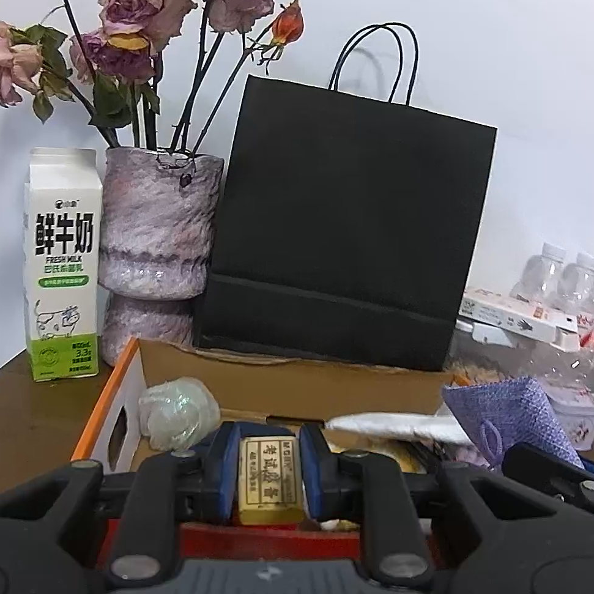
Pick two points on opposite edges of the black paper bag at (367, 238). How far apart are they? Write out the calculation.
Real span ≈ 24.9 cm
Opposite edges: (217, 208), (470, 260)
Span in pixels = sqrt((470 - 217)^2 + (260 - 208)^2) = 258 px
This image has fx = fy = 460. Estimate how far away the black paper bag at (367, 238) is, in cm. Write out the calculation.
Distance from the camera = focal length * real span / span in pixels = 460 * 24.9 / 258 = 44.4 cm
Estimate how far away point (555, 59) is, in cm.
43.8
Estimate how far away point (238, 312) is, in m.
0.452
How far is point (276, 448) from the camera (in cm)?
13.3
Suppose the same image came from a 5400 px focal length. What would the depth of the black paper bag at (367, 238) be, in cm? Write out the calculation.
Distance from the camera = focal length * real span / span in pixels = 5400 * 24.9 / 258 = 521.2 cm
